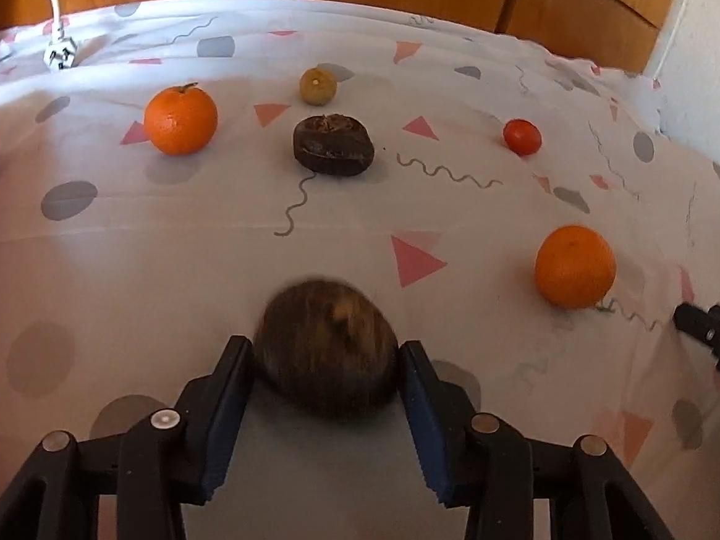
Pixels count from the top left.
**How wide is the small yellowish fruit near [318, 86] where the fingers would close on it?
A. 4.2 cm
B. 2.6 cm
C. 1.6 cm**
B

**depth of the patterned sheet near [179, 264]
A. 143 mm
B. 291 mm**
A

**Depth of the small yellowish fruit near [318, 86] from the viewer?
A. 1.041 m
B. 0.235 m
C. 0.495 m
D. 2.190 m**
B

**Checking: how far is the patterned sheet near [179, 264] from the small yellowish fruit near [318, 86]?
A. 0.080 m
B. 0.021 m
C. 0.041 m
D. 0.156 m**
D

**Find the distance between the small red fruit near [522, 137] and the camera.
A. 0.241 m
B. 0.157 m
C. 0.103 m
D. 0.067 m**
A

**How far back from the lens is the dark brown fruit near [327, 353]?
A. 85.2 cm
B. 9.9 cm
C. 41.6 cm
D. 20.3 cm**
B

